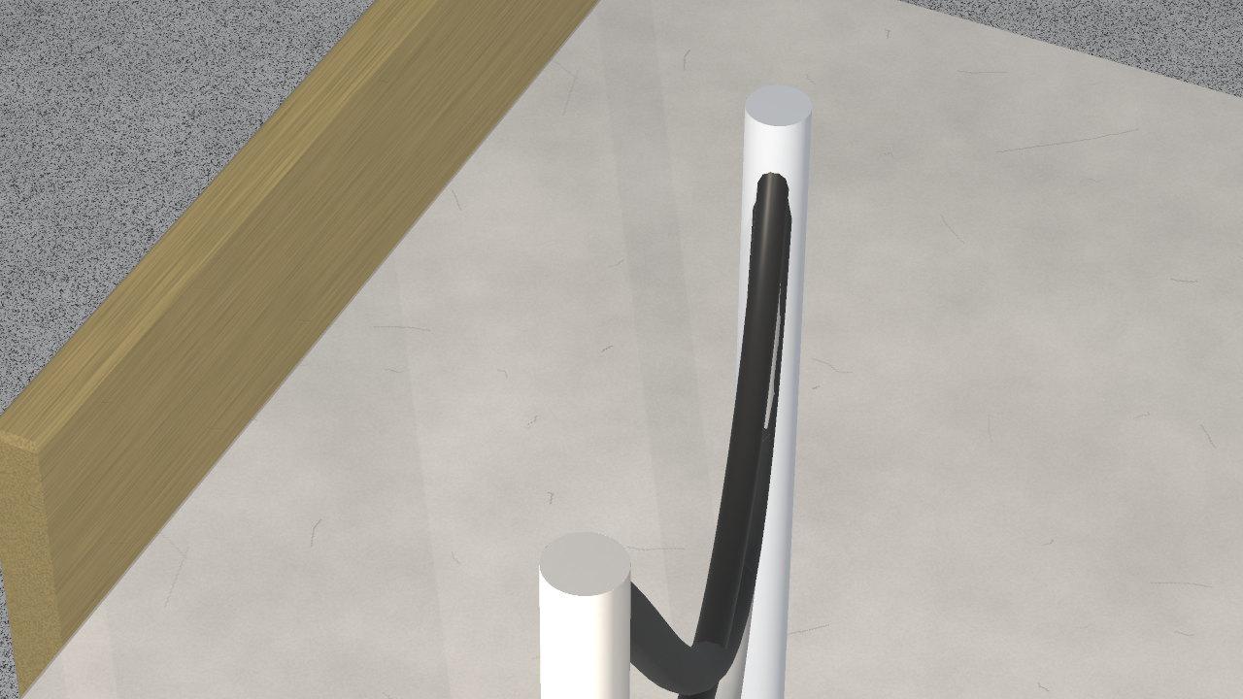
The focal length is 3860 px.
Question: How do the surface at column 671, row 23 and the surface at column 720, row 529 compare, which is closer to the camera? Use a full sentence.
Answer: Between the surface at column 720, row 529 and the surface at column 671, row 23, the nearer to the camera turns out to be the surface at column 720, row 529.

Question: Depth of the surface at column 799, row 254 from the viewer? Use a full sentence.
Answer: The surface at column 799, row 254 sits 0.84 metres from the camera.

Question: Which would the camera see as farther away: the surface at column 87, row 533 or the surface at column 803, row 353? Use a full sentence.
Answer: Of the surface at column 87, row 533 and the surface at column 803, row 353, the one sitting further away is the surface at column 87, row 533.

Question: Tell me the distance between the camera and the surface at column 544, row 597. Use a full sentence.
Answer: The z-distance from the camera to the surface at column 544, row 597 is 0.51 metres.

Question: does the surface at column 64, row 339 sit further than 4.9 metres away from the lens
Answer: No

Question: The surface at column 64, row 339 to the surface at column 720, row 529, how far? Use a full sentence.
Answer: Going straight from the surface at column 64, row 339 to the surface at column 720, row 529 covers 1.75 metres.

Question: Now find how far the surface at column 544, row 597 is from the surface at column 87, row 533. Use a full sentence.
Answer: In the real scene, the surface at column 87, row 533 and the surface at column 544, row 597 are separated by 1.62 metres, point to point.

